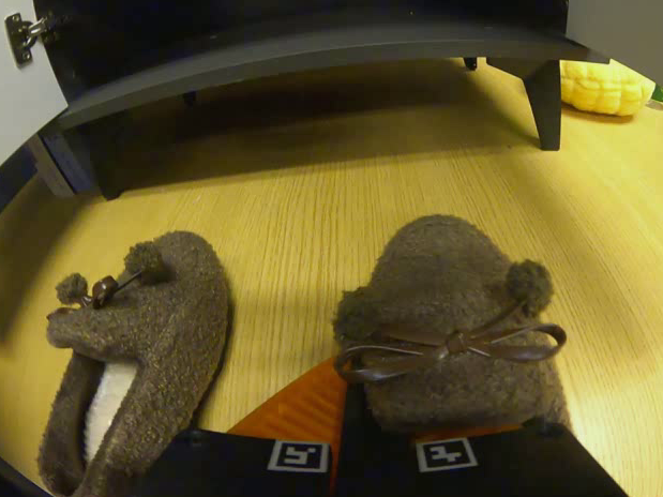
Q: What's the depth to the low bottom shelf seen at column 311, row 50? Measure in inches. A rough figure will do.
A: Its depth is about 8 in.
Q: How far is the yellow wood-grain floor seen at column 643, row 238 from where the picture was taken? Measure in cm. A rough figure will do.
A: 19 cm or so.
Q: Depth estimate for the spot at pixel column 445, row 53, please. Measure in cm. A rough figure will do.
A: Roughly 20 cm from the viewpoint.
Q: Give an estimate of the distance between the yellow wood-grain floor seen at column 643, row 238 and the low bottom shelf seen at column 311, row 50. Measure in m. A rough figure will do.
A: About 0.31 m, straight-line.
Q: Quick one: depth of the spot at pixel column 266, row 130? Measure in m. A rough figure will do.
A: Around 0.38 m.
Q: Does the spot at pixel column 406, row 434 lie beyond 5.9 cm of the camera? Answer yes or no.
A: yes
